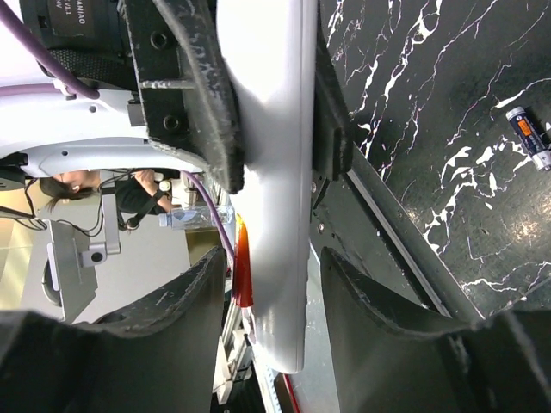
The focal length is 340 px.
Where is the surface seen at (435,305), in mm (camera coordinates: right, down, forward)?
(137, 83, 293)

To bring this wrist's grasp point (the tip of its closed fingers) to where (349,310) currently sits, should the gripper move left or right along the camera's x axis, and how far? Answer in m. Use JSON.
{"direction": "right", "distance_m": 0.021}

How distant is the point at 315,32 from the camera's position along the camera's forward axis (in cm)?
7.5

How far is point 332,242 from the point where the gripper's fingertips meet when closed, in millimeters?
290

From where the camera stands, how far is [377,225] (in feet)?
1.167

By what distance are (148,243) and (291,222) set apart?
8.321ft

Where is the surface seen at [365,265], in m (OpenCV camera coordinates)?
(0.097, 0.062, 0.376)

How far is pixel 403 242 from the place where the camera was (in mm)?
323

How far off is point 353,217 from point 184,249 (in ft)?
7.583

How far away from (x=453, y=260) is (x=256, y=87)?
25.0 cm

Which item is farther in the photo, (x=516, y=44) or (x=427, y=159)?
(x=427, y=159)

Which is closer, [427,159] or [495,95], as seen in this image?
[495,95]

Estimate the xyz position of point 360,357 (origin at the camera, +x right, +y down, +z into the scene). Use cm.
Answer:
(2.0, 3.5, 8.1)

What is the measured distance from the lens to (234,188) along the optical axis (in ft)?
0.254

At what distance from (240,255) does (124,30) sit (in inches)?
5.89

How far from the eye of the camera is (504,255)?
231mm

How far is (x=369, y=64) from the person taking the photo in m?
0.350

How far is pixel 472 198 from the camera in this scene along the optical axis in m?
0.251

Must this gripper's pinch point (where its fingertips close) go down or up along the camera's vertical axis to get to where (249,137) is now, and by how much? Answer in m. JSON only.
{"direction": "up", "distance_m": 0.038}

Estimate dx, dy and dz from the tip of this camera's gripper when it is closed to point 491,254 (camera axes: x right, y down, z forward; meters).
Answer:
(0.154, 0.012, 0.091)

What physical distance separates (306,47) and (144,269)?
247.2 cm

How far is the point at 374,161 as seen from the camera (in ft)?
1.156

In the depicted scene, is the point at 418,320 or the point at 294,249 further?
the point at 294,249

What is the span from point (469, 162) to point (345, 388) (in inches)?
8.50

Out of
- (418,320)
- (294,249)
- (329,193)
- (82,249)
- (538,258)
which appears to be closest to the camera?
(418,320)

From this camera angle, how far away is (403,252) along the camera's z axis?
0.325m

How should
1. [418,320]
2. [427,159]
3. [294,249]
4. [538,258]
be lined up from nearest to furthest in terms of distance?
[418,320], [294,249], [538,258], [427,159]
